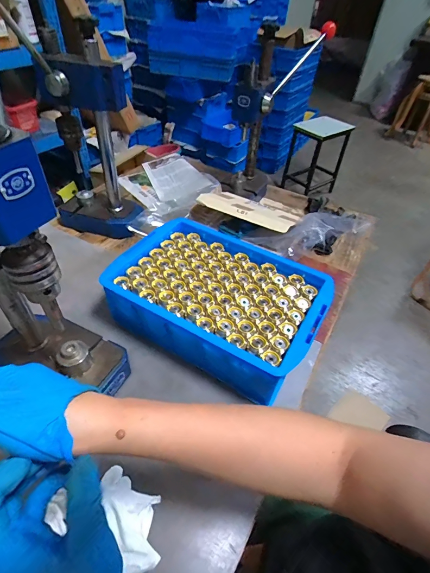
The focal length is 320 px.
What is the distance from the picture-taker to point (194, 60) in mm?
1726

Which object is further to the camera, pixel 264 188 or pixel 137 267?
pixel 264 188

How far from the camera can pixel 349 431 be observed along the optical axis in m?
0.287

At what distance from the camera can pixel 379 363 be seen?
50.32 inches

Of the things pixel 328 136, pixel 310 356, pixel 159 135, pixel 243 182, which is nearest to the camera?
pixel 310 356

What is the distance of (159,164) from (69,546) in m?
1.086

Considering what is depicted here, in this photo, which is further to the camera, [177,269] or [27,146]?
[177,269]

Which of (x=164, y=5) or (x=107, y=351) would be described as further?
(x=164, y=5)

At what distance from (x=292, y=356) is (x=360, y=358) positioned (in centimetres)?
99.7

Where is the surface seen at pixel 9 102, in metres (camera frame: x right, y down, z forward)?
(-0.831, -0.745, 1.284)

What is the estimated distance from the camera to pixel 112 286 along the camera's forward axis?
52.8 centimetres

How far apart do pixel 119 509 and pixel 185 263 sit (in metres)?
0.383

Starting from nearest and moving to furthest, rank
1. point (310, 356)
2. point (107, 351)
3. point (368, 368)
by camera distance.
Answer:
1. point (107, 351)
2. point (310, 356)
3. point (368, 368)

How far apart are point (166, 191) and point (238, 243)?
472 millimetres

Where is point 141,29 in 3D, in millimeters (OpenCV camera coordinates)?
(-447, -1572, 1942)

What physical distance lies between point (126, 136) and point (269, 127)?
1.024 m

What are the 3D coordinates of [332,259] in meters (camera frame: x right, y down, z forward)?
(0.299, -0.069, 0.812)

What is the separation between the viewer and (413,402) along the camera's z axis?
3.882 ft

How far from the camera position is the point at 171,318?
0.482 m

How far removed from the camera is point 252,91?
75.4 cm

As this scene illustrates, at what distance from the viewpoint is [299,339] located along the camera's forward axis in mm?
475

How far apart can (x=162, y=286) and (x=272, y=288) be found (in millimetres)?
194

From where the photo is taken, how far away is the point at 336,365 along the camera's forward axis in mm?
1281
